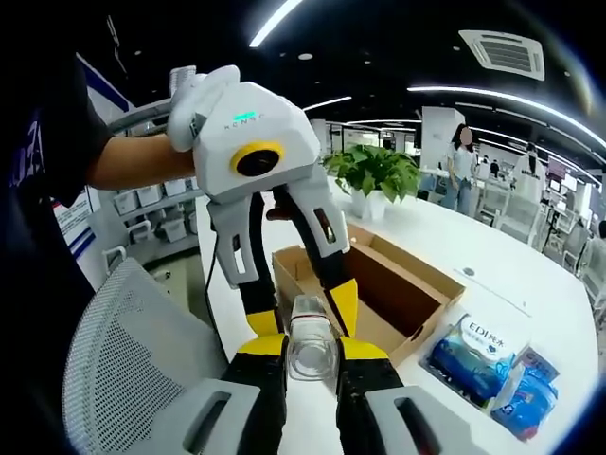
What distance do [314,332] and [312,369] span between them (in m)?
0.023

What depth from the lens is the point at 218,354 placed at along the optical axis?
0.919ft

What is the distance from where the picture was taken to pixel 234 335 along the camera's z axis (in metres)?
0.315

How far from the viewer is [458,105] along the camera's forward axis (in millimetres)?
3193

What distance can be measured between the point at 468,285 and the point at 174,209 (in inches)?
127.98

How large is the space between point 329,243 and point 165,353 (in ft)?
0.822

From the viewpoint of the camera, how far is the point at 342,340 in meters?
0.102

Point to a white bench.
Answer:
[530, 276]

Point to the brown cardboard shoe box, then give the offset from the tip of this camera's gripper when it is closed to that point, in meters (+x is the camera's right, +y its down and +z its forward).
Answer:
[402,294], offset (0.143, 0.031, 0.183)

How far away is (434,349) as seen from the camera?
0.793ft

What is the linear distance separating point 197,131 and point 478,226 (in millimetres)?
1109

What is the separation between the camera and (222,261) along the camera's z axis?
0.430 feet

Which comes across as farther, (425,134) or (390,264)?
(425,134)

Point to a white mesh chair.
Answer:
[133, 360]

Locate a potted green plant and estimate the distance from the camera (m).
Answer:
(371, 180), 0.620 m

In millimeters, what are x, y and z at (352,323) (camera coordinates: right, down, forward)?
(30, 60, 140)

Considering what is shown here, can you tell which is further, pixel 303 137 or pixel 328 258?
pixel 328 258

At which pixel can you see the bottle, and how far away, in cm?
(311,343), 10.0 cm

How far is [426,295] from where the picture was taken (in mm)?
270

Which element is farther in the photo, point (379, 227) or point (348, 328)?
point (379, 227)

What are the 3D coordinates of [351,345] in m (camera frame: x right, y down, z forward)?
(0.021, 0.054, 0.095)

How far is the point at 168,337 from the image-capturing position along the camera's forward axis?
200 millimetres
